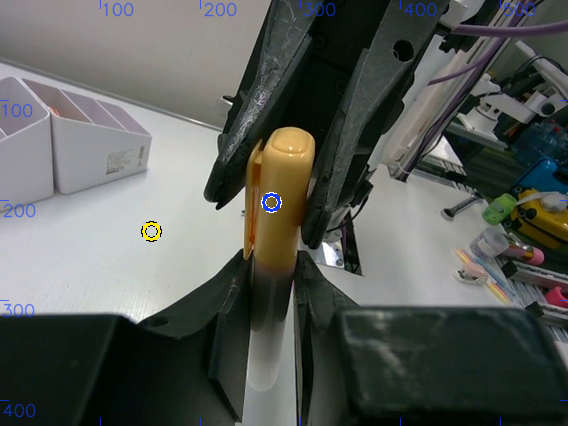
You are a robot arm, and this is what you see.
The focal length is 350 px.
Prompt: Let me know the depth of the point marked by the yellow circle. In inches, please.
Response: 20.0 inches.

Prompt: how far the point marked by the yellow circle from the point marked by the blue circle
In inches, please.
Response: 17.7 inches.

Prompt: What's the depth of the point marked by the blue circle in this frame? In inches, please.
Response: 4.0 inches.

